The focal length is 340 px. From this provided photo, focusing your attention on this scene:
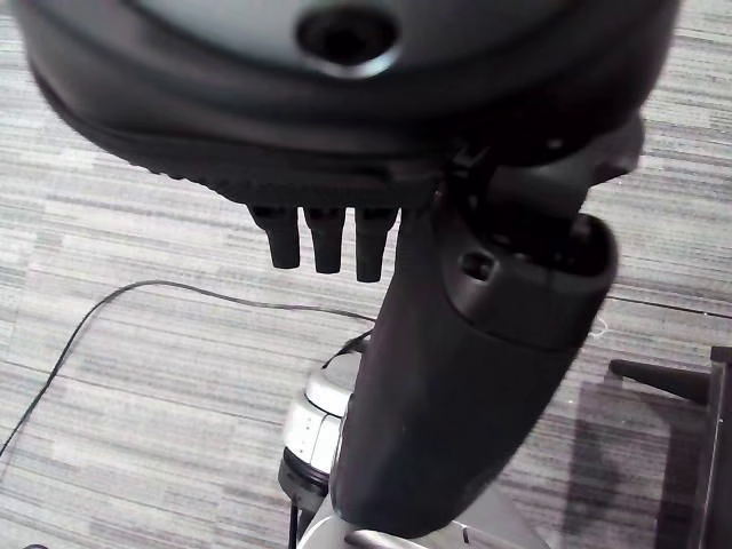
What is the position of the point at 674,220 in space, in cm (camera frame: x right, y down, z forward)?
(51.5, -11.0, 56.6)

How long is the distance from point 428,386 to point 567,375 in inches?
23.12

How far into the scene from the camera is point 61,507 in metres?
0.62

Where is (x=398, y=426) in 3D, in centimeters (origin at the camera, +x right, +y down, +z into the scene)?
(0.9, 3.9, 9.5)

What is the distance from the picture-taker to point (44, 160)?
704 millimetres

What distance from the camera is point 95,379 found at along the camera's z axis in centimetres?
64.5

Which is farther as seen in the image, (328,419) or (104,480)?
(104,480)

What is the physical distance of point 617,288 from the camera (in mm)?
564

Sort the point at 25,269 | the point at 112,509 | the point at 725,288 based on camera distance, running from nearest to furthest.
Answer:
the point at 725,288
the point at 112,509
the point at 25,269

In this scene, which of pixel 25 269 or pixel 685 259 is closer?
pixel 685 259

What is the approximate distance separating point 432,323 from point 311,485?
26.6 centimetres

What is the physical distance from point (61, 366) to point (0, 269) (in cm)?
24.7

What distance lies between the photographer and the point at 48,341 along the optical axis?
662 millimetres

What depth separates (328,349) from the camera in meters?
0.61

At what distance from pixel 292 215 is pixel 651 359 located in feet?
2.20

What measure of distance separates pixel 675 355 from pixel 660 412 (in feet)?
0.31

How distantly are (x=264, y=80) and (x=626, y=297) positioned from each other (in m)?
0.68

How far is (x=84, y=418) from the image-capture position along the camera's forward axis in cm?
63.9

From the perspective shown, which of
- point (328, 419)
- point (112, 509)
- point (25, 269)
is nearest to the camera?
point (328, 419)

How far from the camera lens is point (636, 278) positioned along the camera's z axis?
563 millimetres

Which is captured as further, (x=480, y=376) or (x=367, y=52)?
(x=480, y=376)

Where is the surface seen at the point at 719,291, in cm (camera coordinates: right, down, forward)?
(57.9, 0.8, 55.0)

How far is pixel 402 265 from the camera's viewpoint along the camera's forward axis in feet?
0.28
